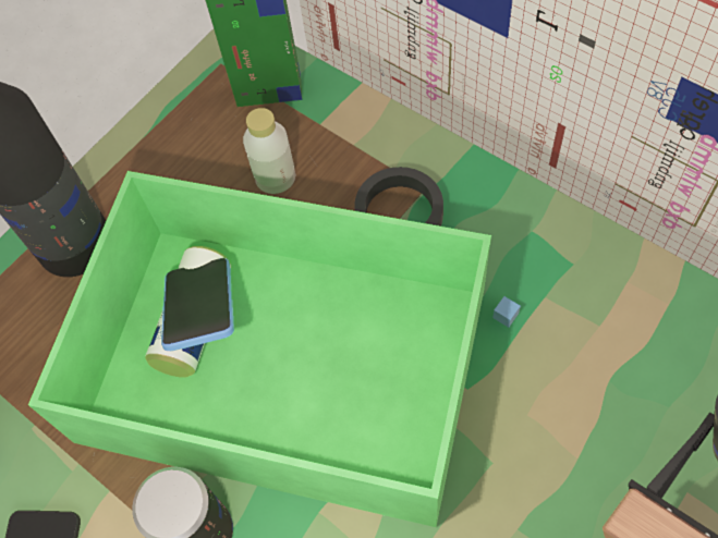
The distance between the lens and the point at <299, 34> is 2.39 metres.
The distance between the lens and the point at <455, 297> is 0.97 metres.
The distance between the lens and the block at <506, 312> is 0.94 metres.
